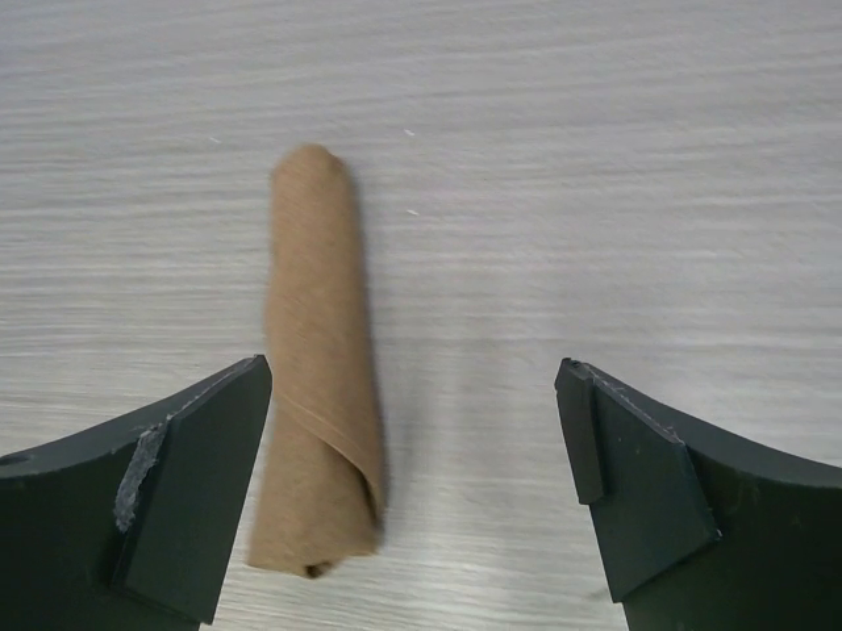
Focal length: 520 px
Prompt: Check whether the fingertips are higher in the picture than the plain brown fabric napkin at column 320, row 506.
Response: Yes

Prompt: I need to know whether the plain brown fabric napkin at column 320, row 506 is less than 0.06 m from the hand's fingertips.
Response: No

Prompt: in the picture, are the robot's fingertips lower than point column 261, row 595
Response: No

